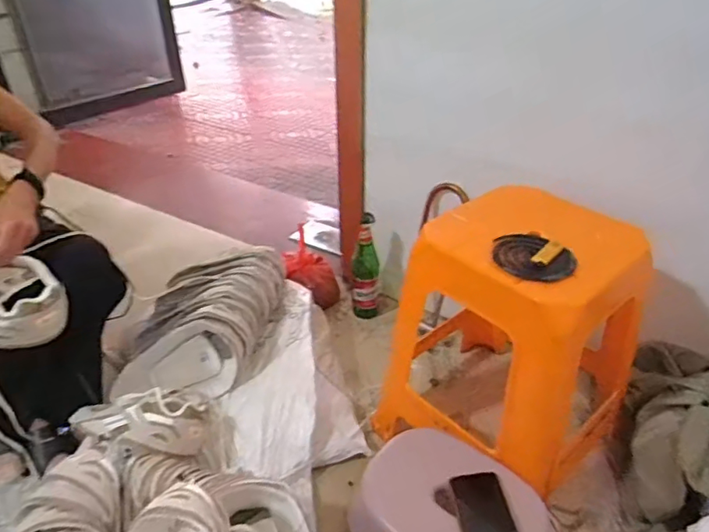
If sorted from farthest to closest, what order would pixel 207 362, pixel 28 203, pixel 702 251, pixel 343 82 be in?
1. pixel 702 251
2. pixel 343 82
3. pixel 207 362
4. pixel 28 203

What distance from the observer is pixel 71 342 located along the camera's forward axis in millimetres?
1118

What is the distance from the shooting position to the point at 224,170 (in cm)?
242.3

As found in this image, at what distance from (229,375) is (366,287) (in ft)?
1.417

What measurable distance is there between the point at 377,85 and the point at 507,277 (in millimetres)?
664

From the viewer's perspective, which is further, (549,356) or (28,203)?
(28,203)

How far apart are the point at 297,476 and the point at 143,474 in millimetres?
272

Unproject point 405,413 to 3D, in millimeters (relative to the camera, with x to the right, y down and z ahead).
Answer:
(97, 275, 1014)

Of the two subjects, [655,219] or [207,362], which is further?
[655,219]

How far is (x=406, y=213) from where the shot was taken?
1.432 metres

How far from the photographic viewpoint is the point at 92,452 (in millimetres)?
903

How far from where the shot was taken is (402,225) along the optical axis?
1422mm

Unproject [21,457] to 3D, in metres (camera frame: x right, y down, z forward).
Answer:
(-0.650, 0.374, 1.075)

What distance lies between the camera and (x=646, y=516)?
3.091 feet

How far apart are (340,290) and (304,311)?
0.272 m

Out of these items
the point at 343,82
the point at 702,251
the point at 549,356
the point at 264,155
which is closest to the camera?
the point at 549,356

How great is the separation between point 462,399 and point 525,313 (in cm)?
54.5

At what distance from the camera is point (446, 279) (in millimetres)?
850

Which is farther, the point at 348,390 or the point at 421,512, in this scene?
the point at 348,390

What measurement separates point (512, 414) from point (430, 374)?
1.554 feet

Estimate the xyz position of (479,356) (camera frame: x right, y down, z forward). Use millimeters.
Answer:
(310, 223, 1339)

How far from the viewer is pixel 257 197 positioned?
2.187 meters

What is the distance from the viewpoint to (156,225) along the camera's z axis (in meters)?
1.776
